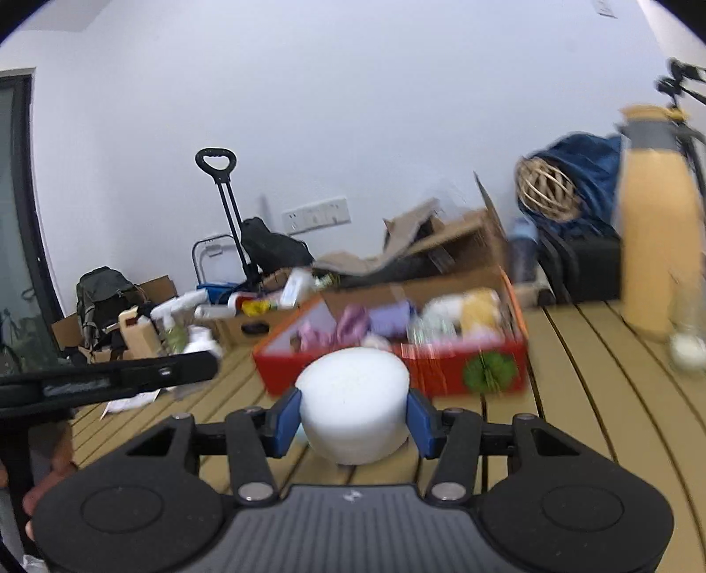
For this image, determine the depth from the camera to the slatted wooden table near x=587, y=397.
26.7 centimetres
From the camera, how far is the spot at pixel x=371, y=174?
101.6 centimetres
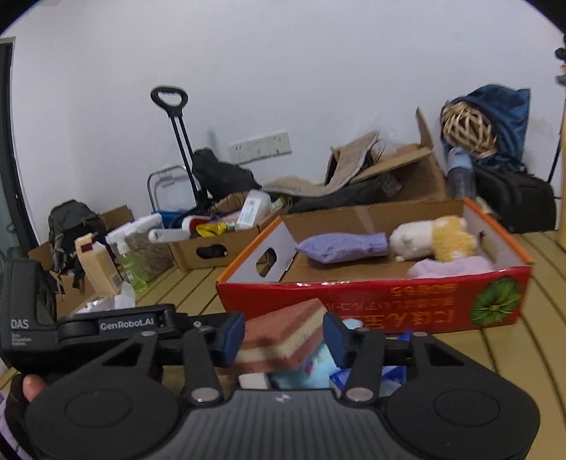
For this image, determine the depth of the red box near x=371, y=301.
22.1 centimetres
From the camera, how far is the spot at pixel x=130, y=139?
108.7 centimetres
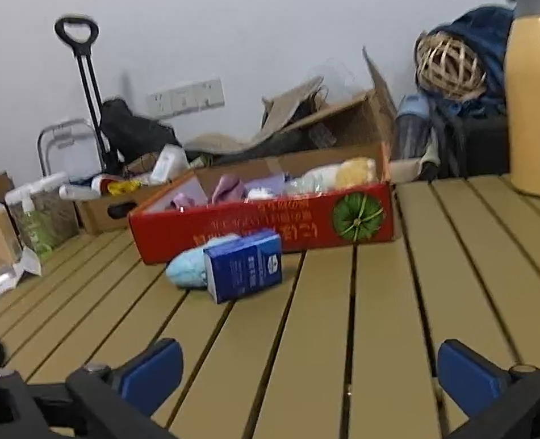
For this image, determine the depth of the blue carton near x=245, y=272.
40.2 centimetres
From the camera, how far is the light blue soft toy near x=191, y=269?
43.0 centimetres
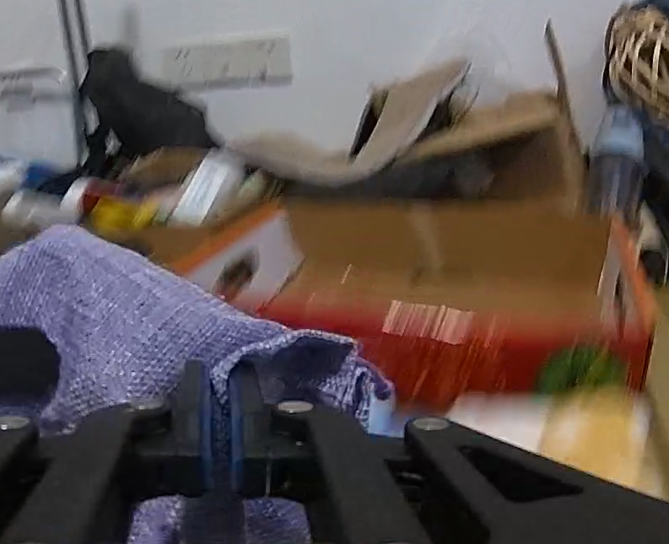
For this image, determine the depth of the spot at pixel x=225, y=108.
115.8 centimetres
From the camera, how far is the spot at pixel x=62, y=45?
116.5 centimetres
